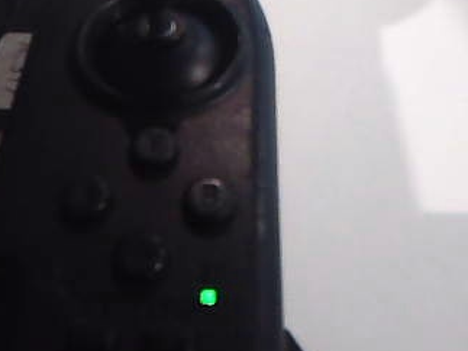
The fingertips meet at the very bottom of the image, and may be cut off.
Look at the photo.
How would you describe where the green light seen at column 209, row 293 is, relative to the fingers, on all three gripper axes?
Right 1.0 centimeters / up 1.0 centimeters / back 0.0 centimeters.
